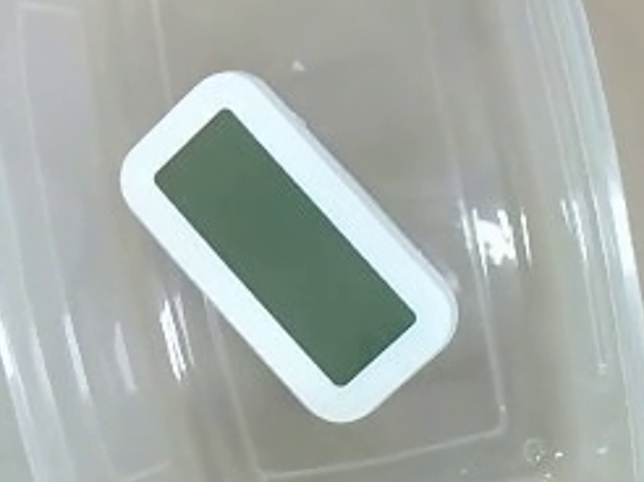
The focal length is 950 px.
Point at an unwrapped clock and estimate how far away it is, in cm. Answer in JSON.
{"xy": [291, 258], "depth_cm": 35.1}
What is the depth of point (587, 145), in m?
0.298
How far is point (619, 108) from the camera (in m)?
0.392
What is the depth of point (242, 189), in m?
0.350
